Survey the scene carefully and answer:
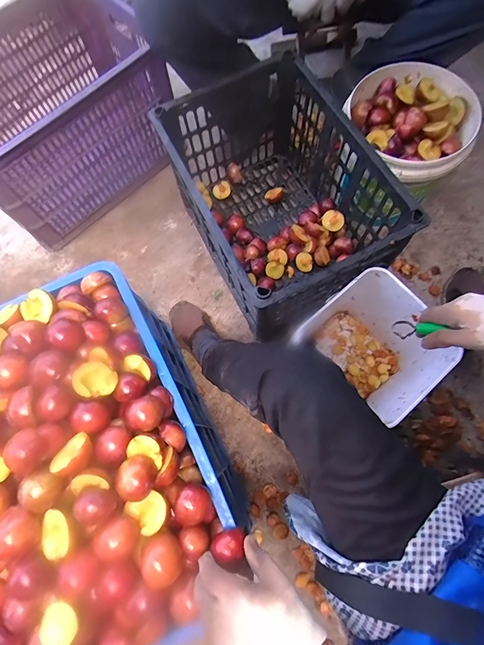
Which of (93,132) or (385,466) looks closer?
(385,466)

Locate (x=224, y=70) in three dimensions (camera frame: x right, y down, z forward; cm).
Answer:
(-4.1, -59.2, 78.8)

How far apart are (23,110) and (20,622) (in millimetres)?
1146

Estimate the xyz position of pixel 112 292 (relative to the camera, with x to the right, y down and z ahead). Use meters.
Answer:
(-0.215, -0.049, 0.553)

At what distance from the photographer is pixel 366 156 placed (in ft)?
2.107

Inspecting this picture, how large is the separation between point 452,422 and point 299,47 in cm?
108.5

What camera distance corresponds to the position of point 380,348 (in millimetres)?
793

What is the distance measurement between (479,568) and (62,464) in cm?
45.4

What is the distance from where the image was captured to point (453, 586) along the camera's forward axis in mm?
326

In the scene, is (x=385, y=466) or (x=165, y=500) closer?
(x=385, y=466)

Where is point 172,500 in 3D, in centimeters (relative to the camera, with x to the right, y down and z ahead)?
(-9.0, 23.2, 43.7)

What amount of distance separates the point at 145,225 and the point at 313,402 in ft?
2.561

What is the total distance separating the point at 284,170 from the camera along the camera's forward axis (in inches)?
37.54

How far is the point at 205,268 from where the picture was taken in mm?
904

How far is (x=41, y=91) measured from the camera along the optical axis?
0.943 metres

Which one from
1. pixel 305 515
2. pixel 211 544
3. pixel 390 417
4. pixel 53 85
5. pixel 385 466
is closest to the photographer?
pixel 385 466

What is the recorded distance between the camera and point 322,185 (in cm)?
85.6

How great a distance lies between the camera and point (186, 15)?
2.197 ft

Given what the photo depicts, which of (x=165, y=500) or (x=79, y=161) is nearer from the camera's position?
(x=165, y=500)

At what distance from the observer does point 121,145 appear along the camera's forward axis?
2.795 ft

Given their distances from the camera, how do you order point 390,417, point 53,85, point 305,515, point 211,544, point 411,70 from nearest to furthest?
point 211,544 → point 305,515 → point 390,417 → point 411,70 → point 53,85

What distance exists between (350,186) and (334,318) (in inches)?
12.11

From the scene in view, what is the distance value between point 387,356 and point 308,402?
498mm
